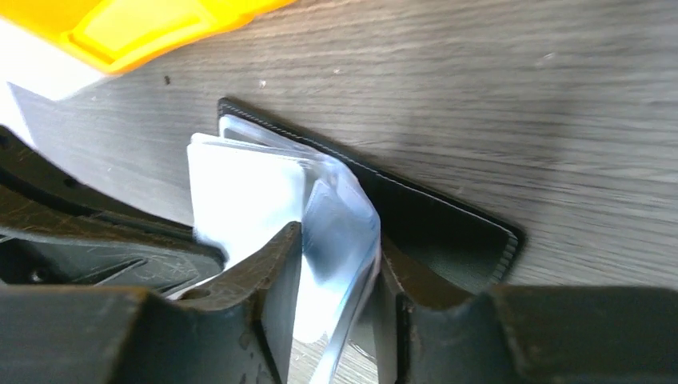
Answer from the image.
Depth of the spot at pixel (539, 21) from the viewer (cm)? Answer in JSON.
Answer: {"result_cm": 9.1}
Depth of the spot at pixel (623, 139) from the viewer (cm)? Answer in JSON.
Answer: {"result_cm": 8.9}
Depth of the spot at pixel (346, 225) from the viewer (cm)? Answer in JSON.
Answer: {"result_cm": 13.6}
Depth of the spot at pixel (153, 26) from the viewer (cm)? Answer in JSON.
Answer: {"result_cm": 13.7}
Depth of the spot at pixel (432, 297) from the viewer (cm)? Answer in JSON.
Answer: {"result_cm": 7.2}
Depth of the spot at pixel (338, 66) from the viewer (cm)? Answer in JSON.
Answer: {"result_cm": 13.4}
